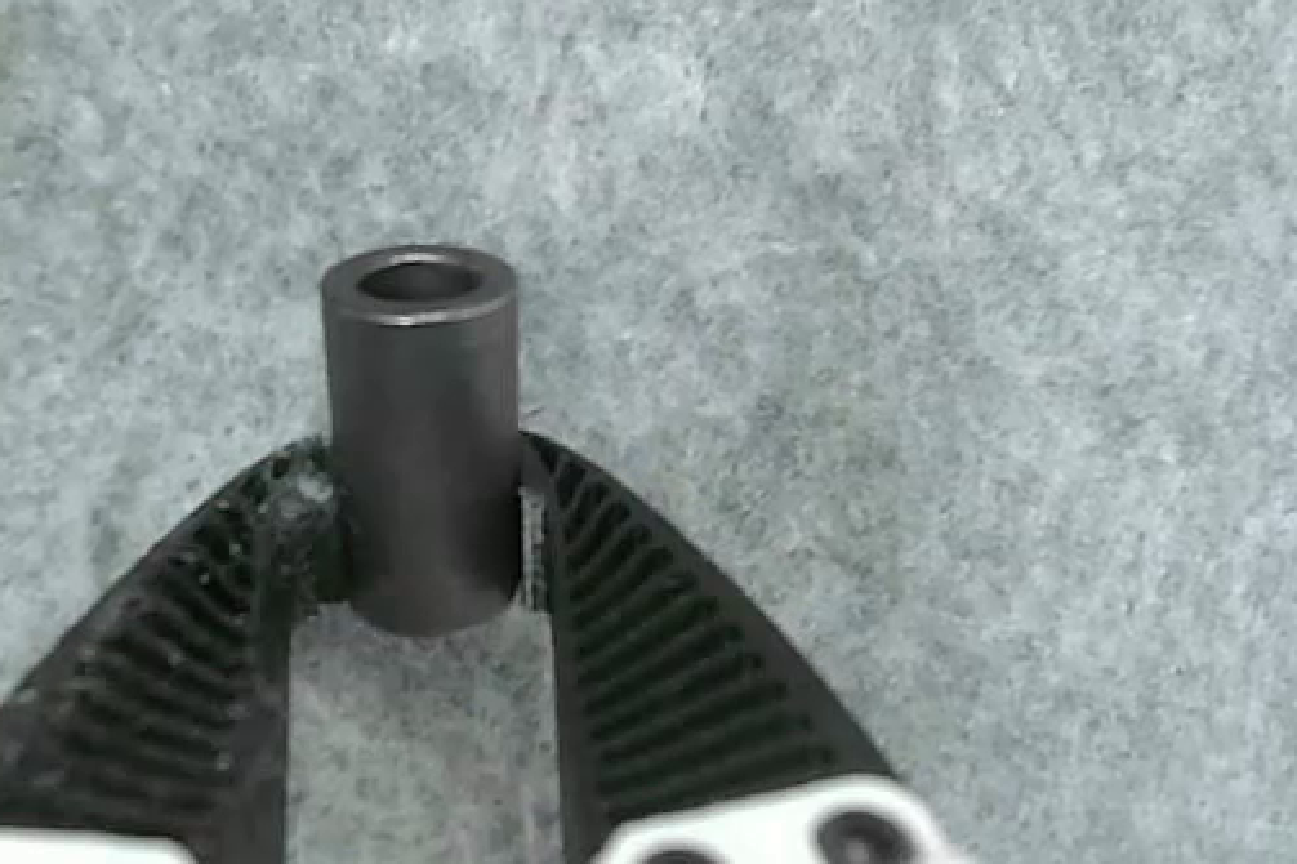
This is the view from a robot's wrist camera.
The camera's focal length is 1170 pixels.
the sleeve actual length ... 3.9 cm
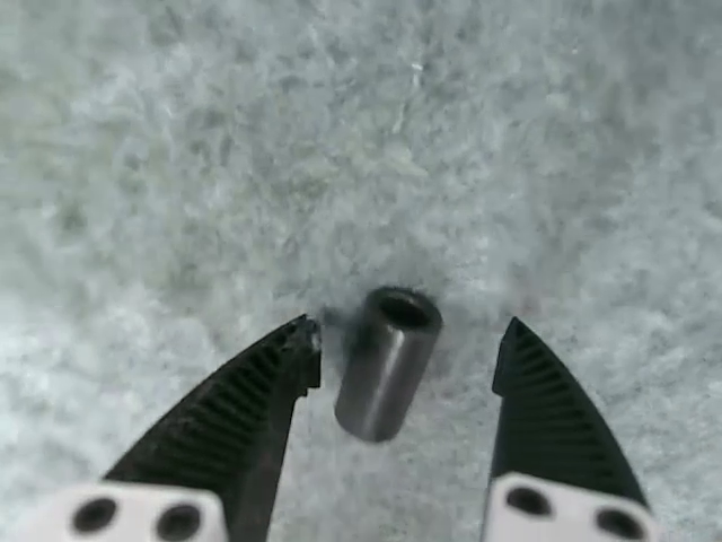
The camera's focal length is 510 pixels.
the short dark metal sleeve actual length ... 3.8 cm
